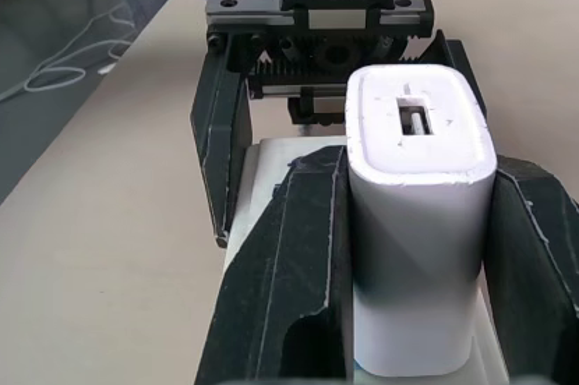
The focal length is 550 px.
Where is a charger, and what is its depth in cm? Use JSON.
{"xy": [417, 190], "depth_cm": 7.9}
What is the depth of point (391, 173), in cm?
8.0
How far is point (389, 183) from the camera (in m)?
0.079
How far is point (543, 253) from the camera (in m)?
0.066
